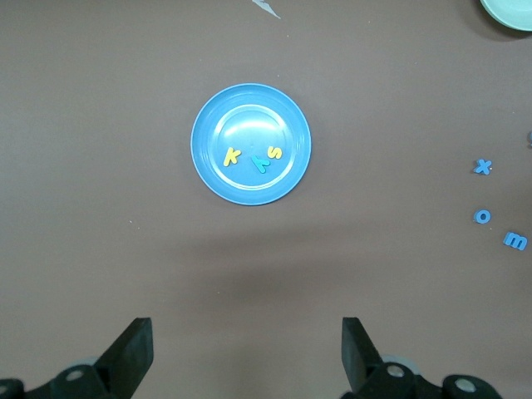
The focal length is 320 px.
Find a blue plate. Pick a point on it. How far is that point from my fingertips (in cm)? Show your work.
Where the fingertips would meet: pixel (248, 324), depth: about 16.4 cm
Blue plate: pixel (250, 140), depth: about 54.6 cm
Forward = object depth - fingertip depth = 54.6 - 16.4 = 38.2 cm
Right of the fingertips: about -2.0 cm
Down from the fingertips: about -16.8 cm
Distance = sqrt(forward^2 + right^2 + down^2) = sqrt(38.2^2 + (-2.0)^2 + (-16.8)^2) = 41.8 cm
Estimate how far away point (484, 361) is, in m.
0.608
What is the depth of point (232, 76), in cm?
53.7
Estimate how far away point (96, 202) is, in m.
0.563
